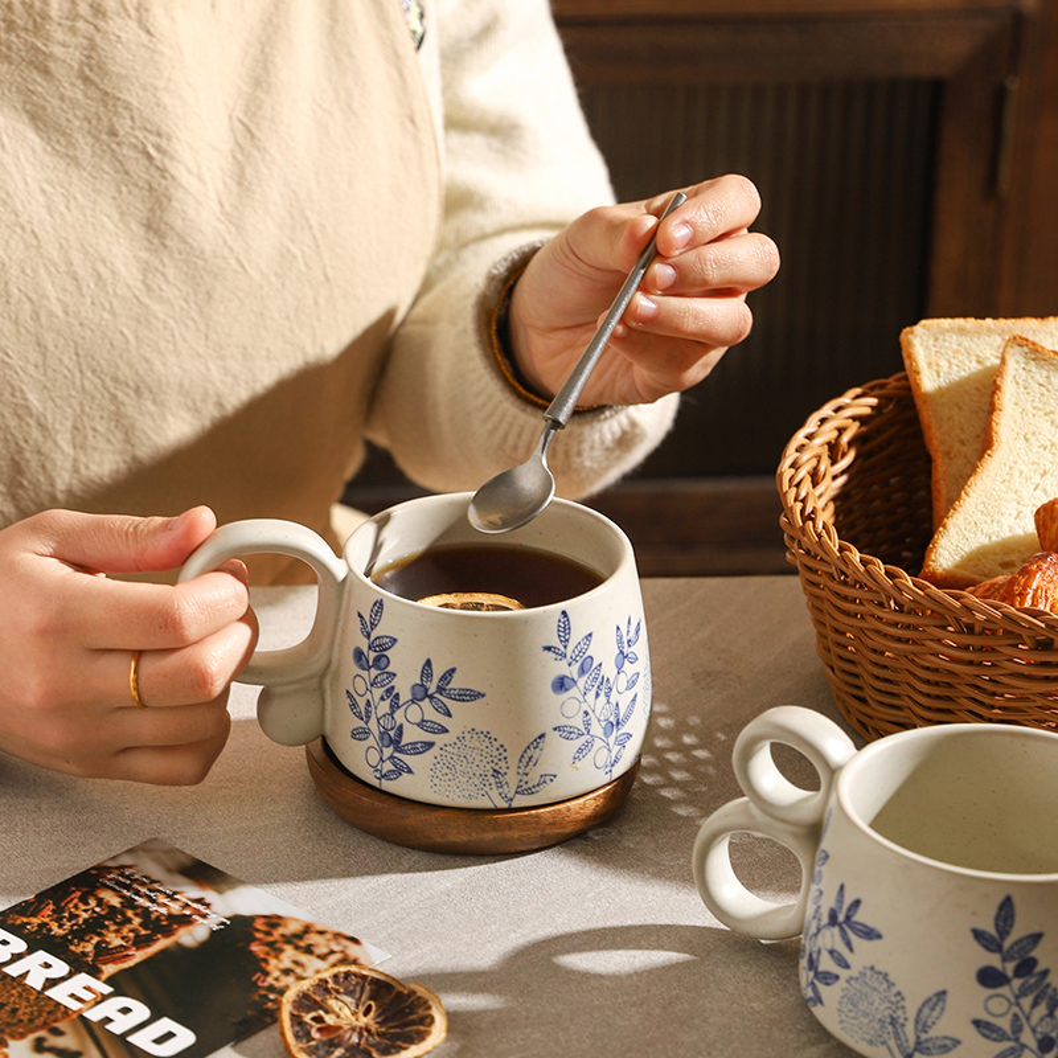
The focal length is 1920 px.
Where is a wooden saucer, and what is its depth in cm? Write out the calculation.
Pixel: (459, 820)
Opposite edges: (322, 796), (605, 820)
Apparent size = √((605 − 322)² + (820 − 796)²) = 284 px
Real size ≈ 8.5 cm
Distance from the camera = focal length × real size ÷ apparent size = 1920 × 8.5 ÷ 284 = 57.5 cm
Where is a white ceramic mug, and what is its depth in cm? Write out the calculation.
Pixel: (459, 664)
Opposite edges: (181, 577), (650, 700)
Apparent size = √((650 − 181)² + (700 − 577)²) = 485 px
Real size ≈ 14.2 cm
Distance from the camera = focal length × real size ÷ apparent size = 1920 × 14.2 ÷ 485 = 56.2 cm
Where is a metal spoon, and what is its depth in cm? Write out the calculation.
Pixel: (536, 475)
Opposite edges: (491, 530), (681, 192)
Apparent size = √((681 − 491)² + (530 − 192)²) = 388 px
Real size ≈ 12.6 cm
Distance from the camera = focal length × real size ÷ apparent size = 1920 × 12.6 ÷ 388 = 62.4 cm
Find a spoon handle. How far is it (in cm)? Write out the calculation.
Pixel: (605, 331)
Opposite edges: (554, 423), (681, 193)
Apparent size = √((681 − 554)² + (423 − 193)²) = 263 px
Real size ≈ 8.9 cm
Distance from the camera = focal length × real size ÷ apparent size = 1920 × 8.9 ÷ 263 = 65.0 cm
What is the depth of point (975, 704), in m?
0.586
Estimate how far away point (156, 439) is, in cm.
77.7
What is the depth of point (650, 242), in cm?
67.6
